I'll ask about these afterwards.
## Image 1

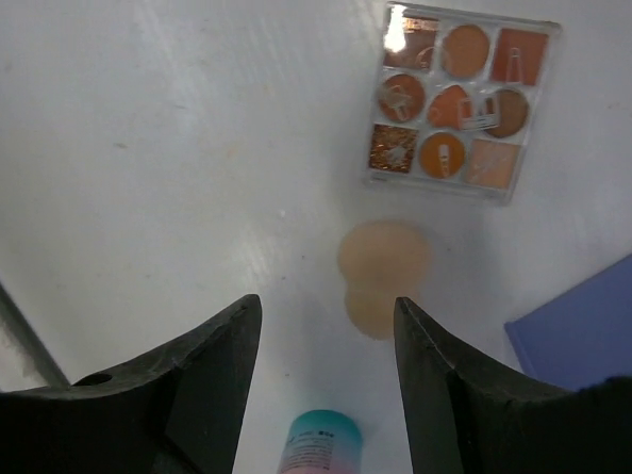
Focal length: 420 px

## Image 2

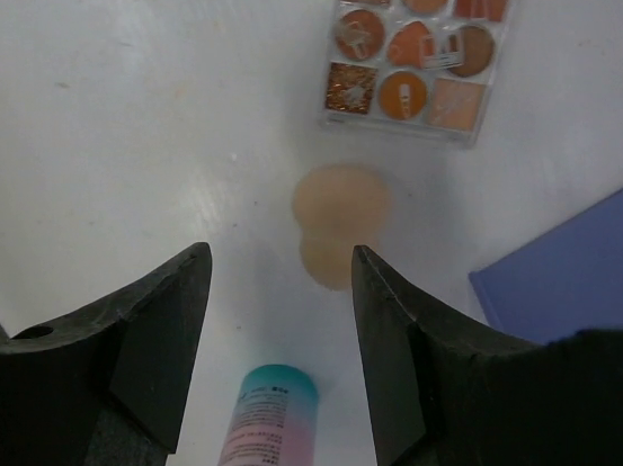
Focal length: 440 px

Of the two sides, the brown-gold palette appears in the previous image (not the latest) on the right.
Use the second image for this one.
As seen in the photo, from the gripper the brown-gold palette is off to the right.
